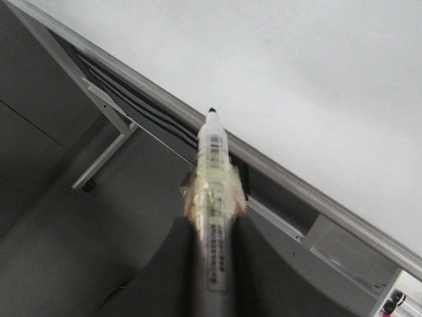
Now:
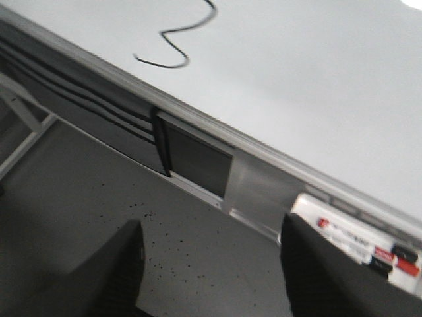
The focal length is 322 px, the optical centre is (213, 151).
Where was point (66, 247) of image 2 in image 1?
[143, 247]
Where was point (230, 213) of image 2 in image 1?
[310, 250]
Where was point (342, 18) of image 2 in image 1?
out of view
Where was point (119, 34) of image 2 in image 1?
[202, 79]
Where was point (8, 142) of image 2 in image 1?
[100, 141]
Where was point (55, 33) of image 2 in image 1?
[138, 71]
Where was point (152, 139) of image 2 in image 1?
hidden
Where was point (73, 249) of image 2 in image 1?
[149, 249]
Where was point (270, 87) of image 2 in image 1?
[383, 159]
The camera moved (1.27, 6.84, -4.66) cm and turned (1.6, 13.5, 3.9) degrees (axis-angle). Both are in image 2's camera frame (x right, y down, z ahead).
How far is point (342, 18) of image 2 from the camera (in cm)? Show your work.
Match in image 1: out of view, so can't triangulate
Depth by eye: about 26.3 cm
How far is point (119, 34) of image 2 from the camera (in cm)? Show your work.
Match in image 1: (202, 79)
Lens distortion: small
Corrected for the turn = (202, 79) rotated by (-1.6, -13.5, -3.9) degrees = (119, 89)
Parallax in y = 89 - 34 = 55 px
Pixels from centre = 89 - 151 = -62 px
Depth = (focal length * move down - pixels from centre * move ahead) / parallax = (322 * 6.84 - (-62) * (-4.66)) / 55 = (2202.48 - 288.92) / 55 = 1913.56 / 55 = 34.8 cm
